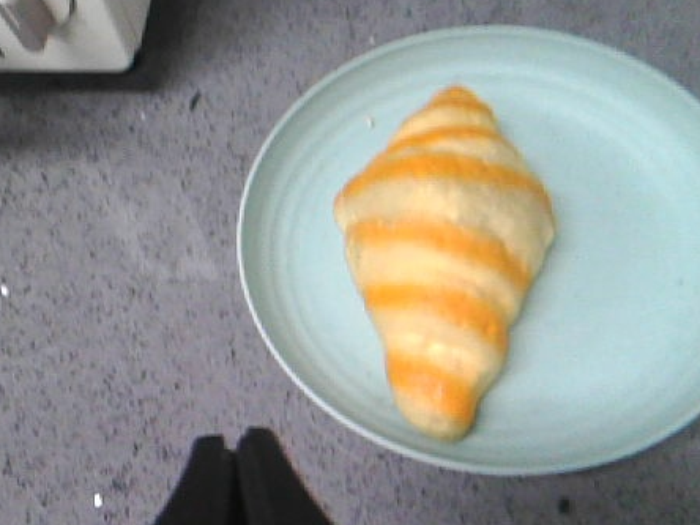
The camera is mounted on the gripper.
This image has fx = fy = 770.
Which side of the pale blue plate at (626, 333) are the jaws on in the picture, left or right?
Options: left | right
Answer: left
To line up with the gripper, should the golden-yellow ridged bread at (445, 219) travel right or left across the picture?
Options: left | right
Answer: left
To get the golden-yellow ridged bread at (445, 219) onto the pale blue plate at (626, 333), is the required image direction down or up?
Options: up | down
Answer: down
Determine whether a 8.5 centimeters forward translation of the gripper moves the fingertips beyond the point level with the pale blue plate at (626, 333).
Options: No | Yes
Answer: No
